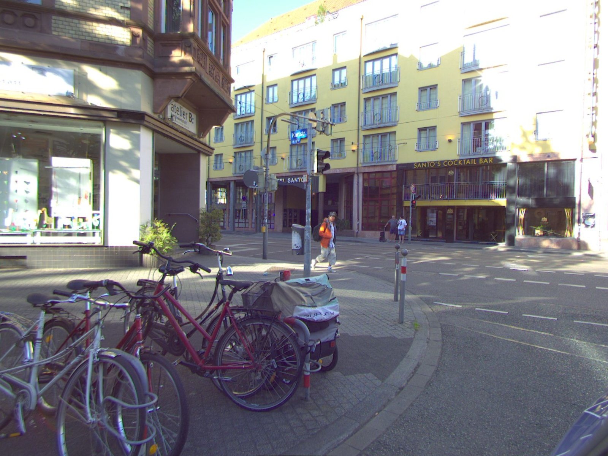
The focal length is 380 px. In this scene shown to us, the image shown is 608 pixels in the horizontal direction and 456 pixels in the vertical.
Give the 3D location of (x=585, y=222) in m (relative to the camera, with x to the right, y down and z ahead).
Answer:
(15.37, -0.30, 21.09)

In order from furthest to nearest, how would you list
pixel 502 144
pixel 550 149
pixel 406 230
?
pixel 406 230 > pixel 502 144 > pixel 550 149

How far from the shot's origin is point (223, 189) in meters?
41.8

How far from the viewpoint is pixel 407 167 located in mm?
26861

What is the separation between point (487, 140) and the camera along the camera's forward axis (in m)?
23.9

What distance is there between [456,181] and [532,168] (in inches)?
166

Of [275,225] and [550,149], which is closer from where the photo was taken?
[550,149]

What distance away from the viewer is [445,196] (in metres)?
25.4

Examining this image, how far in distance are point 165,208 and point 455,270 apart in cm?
903

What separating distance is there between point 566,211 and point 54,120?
91.6ft

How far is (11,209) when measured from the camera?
7.95 metres

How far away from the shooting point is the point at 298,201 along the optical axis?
3916cm

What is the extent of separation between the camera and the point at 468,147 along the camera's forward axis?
24.4 m

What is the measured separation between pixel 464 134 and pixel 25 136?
76.5ft

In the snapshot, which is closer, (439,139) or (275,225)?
(439,139)

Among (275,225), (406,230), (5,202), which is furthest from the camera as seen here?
(275,225)

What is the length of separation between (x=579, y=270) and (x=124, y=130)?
1255 cm

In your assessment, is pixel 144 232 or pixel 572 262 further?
pixel 572 262

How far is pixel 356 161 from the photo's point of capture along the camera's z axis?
29013mm

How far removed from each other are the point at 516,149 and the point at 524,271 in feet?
49.2

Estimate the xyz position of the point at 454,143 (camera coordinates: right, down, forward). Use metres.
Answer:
(9.81, -5.35, 24.92)

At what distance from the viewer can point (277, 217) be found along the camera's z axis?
37373mm

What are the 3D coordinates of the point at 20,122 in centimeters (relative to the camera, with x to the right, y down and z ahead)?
(-617, -220, 800)
